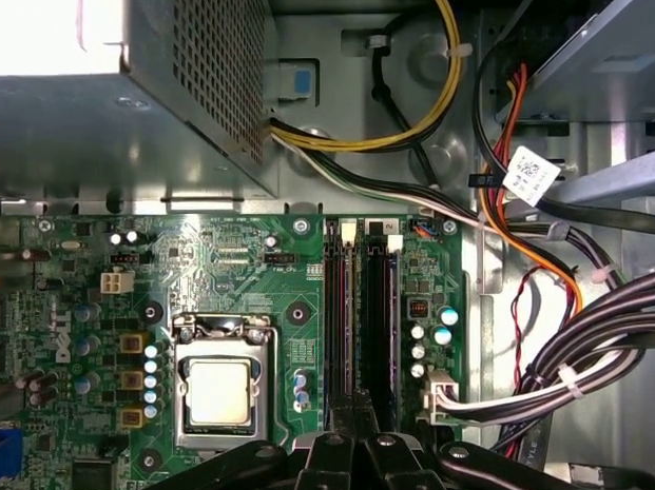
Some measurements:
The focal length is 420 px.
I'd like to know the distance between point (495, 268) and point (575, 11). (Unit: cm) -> Measured point to point, point (495, 268) and point (575, 11) are 11.3 centimeters apart.
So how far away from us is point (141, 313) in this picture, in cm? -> The camera sees point (141, 313) at a depth of 20.9 centimeters.
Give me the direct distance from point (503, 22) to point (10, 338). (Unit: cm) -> The Euclidean distance from point (503, 22) to point (10, 338) measures 29.9 centimeters.
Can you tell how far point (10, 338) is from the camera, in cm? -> Measured from the camera, point (10, 338) is 21.2 centimeters away.
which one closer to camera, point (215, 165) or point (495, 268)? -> Looking at point (215, 165) and point (495, 268), the camera sits closer to point (215, 165).
